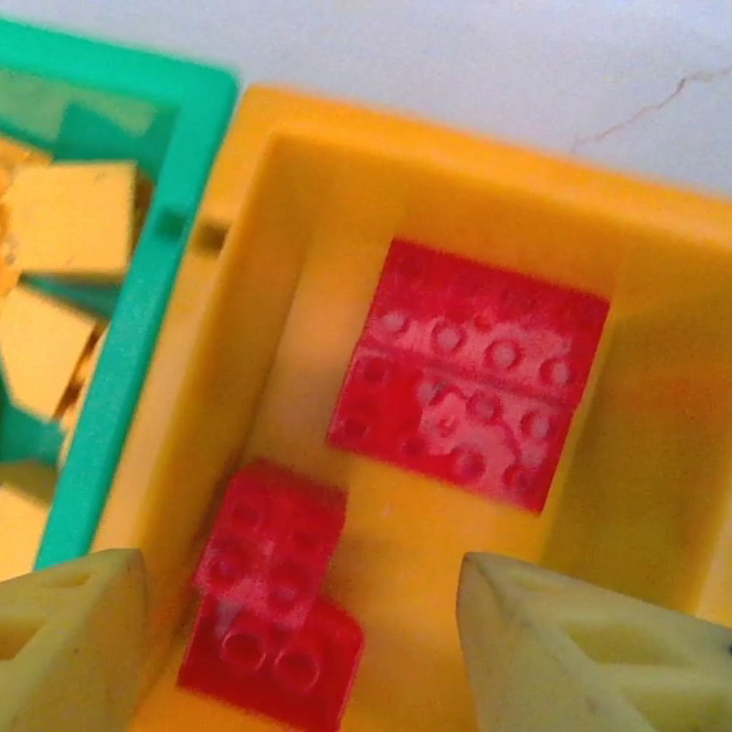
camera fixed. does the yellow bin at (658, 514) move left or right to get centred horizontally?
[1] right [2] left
[2]
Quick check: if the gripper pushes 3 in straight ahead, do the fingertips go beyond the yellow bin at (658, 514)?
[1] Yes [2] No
[1]
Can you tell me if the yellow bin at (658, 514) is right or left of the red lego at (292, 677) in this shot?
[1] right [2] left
[1]
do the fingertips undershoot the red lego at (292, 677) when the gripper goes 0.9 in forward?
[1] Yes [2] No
[1]
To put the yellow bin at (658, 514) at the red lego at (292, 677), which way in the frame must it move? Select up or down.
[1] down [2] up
[1]
